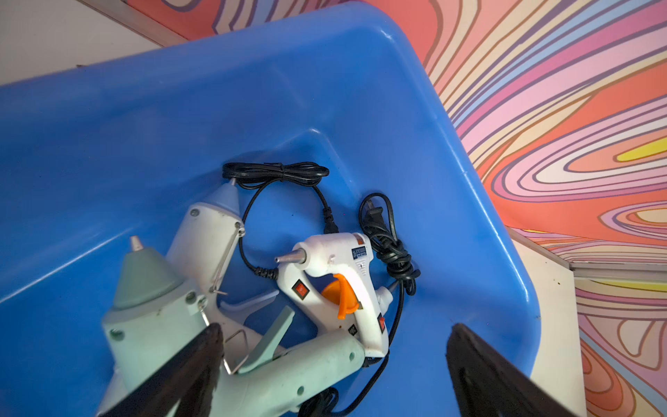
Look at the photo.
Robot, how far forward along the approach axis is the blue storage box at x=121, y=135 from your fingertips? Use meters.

About 0.047 meters, forward only.

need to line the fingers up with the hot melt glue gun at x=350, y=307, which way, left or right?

My answer: right.

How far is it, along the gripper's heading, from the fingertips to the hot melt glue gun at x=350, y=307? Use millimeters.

83 millimeters along the approach axis.

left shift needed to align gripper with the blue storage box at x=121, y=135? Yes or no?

Yes

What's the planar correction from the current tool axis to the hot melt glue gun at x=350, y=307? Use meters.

You'd move 0.014 meters to the right and 0.080 meters down.

